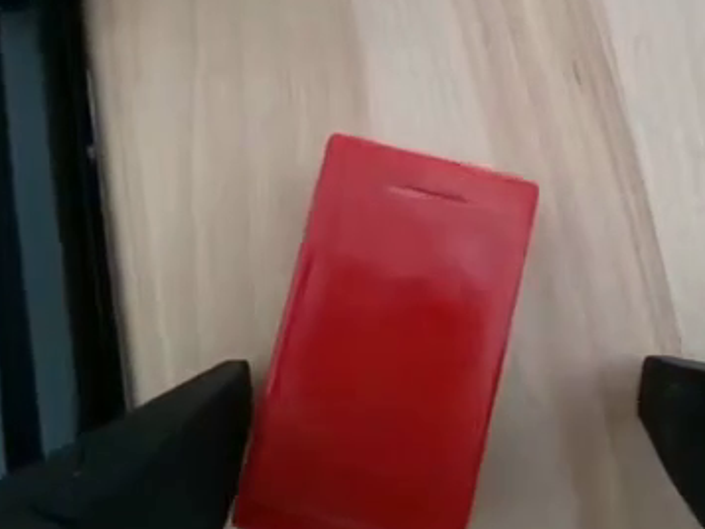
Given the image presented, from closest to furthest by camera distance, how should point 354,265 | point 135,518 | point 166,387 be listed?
point 135,518, point 354,265, point 166,387

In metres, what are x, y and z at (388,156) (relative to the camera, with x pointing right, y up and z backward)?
(0.005, 0.016, -0.096)

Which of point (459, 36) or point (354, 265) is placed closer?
point (354, 265)

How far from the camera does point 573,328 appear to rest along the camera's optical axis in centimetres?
11.2

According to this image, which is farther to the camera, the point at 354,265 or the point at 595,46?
the point at 595,46

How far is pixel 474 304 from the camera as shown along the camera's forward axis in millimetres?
93

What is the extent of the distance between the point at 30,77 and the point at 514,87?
0.290ft

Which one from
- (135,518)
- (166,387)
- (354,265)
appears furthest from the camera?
(166,387)

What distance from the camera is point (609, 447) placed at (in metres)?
0.109

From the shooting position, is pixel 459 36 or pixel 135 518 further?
pixel 459 36

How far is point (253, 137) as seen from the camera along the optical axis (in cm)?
12.2

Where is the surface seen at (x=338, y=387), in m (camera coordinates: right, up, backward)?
(-0.002, -0.018, -0.093)

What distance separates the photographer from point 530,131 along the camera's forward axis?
0.388 feet

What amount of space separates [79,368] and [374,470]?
0.183 feet

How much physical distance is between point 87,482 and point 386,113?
8.1 cm

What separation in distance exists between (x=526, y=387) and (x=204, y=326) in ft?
0.192

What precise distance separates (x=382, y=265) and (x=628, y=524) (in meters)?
0.064

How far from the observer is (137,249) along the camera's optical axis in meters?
0.121

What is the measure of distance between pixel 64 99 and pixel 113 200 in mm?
20

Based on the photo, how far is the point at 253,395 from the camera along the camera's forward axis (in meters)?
0.113

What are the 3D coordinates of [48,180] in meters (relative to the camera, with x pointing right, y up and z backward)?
(-0.053, 0.015, -0.117)

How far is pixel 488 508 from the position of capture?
0.109 meters

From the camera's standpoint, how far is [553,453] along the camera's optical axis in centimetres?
10.9
